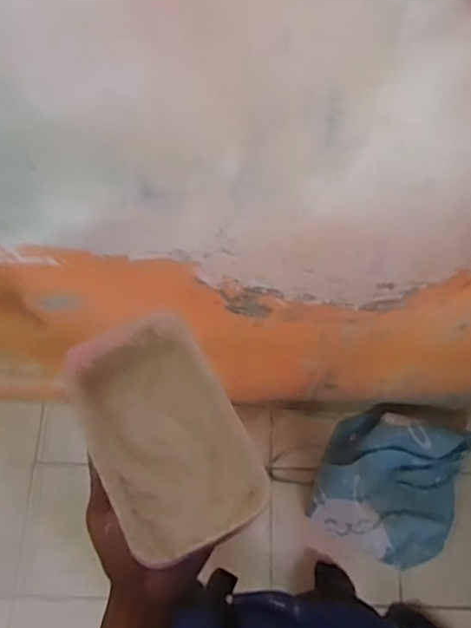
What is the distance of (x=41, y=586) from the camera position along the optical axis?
4.471ft

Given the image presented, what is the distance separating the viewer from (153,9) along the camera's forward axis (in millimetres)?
384

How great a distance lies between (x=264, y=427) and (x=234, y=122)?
3.689ft

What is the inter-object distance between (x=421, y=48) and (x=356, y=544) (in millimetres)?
1254

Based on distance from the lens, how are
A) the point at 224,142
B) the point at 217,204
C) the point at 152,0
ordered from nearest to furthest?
the point at 152,0 < the point at 224,142 < the point at 217,204

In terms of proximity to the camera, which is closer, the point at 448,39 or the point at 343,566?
the point at 448,39

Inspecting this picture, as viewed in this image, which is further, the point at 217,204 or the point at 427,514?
the point at 427,514

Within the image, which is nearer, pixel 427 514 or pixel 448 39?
pixel 448 39

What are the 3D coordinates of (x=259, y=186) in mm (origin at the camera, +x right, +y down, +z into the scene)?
(25, -133, 587)

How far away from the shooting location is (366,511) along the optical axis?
138.7 cm

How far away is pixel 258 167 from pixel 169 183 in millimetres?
97

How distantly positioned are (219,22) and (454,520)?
4.631ft

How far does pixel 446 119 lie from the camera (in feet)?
1.562

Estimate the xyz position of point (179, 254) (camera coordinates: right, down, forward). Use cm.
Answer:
(-7.2, -7.8, 73.7)

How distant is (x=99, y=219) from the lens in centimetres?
66.0

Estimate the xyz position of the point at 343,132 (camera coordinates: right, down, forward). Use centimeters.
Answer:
(9.6, -16.1, 50.0)

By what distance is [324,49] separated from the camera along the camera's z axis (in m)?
0.415

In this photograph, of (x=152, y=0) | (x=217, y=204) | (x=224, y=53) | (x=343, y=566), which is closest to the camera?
(x=152, y=0)

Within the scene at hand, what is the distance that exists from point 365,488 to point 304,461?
0.164 meters

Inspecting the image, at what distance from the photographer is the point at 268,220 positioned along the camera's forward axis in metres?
0.658

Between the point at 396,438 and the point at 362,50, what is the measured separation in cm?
118.2

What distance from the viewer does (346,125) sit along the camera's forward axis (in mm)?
493

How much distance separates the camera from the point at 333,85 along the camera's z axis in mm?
452
